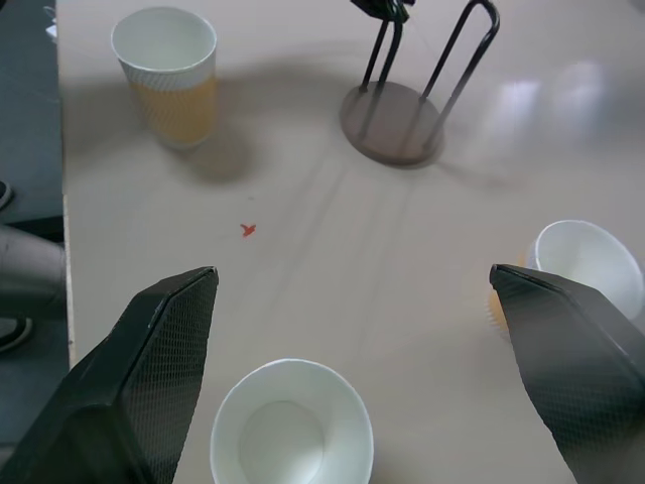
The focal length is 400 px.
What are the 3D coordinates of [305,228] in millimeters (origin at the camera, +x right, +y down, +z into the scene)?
(-12, -12, 326)

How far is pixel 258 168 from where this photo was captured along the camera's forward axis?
346 millimetres

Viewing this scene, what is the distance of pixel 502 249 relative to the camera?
34.7cm

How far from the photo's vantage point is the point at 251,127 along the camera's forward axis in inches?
14.47

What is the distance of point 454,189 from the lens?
0.370m

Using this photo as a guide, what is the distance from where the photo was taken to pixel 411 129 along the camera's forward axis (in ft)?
1.292

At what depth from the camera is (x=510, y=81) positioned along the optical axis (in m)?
0.454

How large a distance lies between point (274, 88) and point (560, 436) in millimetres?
384

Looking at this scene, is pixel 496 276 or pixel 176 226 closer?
pixel 496 276

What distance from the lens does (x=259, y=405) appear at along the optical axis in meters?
0.255

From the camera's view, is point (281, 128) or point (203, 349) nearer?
point (203, 349)

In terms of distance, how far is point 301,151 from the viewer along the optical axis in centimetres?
36.3

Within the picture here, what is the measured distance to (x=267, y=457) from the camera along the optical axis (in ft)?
0.806

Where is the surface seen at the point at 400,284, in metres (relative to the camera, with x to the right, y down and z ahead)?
(0.064, 0.034, 0.317)

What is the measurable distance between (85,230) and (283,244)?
0.150 meters

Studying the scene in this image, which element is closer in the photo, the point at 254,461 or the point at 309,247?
the point at 254,461

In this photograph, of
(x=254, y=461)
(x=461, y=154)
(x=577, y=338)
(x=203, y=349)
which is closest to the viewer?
(x=577, y=338)

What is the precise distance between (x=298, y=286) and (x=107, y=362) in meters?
0.241

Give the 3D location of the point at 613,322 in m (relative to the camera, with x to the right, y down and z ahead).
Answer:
(0.051, 0.014, 0.068)

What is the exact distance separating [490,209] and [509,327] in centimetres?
29.7

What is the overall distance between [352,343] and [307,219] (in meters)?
0.107

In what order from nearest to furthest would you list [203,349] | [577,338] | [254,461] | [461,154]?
[577,338], [203,349], [254,461], [461,154]

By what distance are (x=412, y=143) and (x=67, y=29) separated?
0.366m
